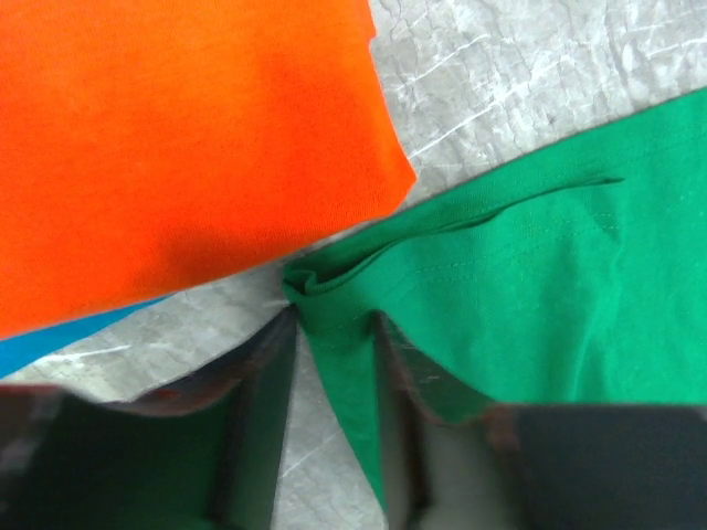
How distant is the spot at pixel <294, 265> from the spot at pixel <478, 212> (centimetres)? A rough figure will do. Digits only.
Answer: 7
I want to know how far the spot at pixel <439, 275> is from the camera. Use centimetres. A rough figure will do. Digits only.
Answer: 17
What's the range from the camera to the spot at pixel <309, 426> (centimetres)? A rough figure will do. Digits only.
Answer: 18
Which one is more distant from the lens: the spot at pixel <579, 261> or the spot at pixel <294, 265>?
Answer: spot at pixel <579, 261>
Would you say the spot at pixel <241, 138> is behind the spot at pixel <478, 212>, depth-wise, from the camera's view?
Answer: nope
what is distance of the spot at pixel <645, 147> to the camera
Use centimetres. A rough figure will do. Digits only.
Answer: 18
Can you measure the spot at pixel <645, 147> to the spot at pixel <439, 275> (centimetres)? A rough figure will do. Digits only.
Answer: 11
